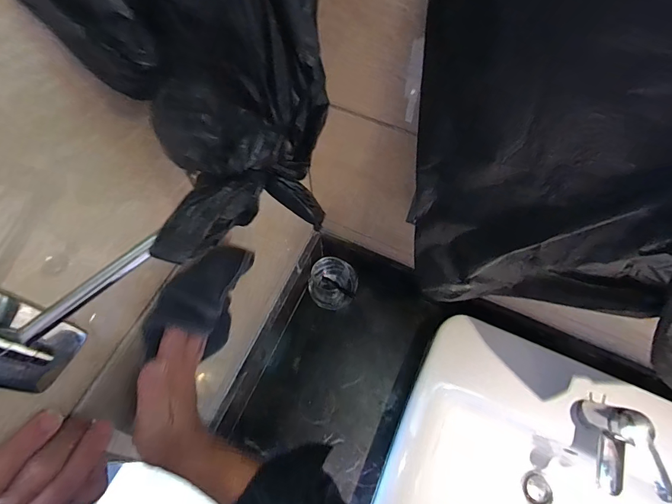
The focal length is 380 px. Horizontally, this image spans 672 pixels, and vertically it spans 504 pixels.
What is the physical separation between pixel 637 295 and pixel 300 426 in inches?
22.84

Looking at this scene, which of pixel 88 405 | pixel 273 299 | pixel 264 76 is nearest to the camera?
pixel 264 76

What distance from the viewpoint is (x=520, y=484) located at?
72.0 centimetres

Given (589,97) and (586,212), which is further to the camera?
(586,212)

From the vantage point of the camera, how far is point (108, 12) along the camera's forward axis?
0.179 meters

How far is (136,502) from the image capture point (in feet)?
4.487

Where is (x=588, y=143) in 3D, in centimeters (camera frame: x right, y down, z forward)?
(21.2, -9.2, 30.8)

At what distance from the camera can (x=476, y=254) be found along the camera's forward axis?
0.474 meters

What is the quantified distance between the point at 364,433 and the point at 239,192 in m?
0.610

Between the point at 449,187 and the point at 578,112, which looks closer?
the point at 578,112

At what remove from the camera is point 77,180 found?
0.836 ft

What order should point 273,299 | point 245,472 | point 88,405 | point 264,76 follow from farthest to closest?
point 273,299 → point 245,472 → point 88,405 → point 264,76

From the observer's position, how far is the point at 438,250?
19.98 inches

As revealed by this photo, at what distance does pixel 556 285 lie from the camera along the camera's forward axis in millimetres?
496

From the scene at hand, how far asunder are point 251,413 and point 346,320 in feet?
0.815

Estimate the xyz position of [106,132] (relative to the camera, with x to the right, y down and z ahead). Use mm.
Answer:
(-154, -81, 259)

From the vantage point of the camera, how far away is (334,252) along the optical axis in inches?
32.52

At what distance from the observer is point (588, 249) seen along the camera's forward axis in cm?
40.7

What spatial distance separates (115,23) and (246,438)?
2.283ft

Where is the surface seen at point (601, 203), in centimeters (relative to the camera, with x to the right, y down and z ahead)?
(24.4, -4.5, 33.9)

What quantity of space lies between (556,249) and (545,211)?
0.260ft

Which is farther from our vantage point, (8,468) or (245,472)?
(245,472)

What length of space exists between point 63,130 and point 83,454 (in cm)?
24.5
